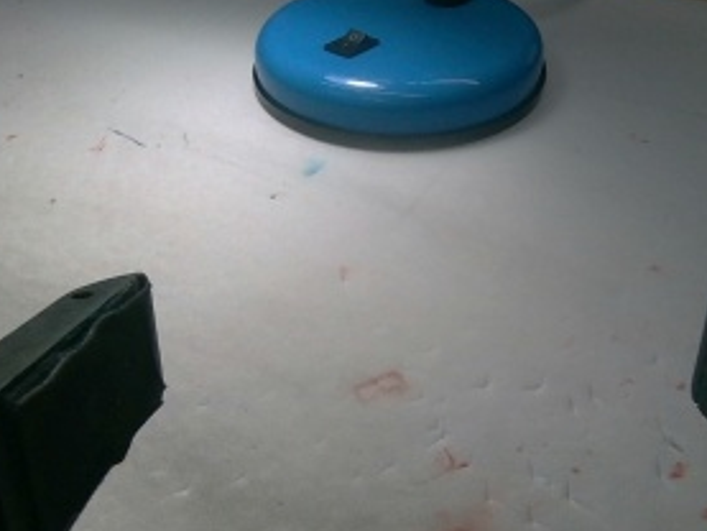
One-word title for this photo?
Tabletop

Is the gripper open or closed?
The gripper is open.

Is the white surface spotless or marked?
The white surface is marked with smudges and scratches.

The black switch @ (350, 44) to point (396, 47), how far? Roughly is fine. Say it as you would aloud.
two centimetres

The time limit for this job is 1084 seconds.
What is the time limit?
The time limit is 1084 seconds.

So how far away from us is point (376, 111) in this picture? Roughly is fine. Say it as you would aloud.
twenty-three centimetres

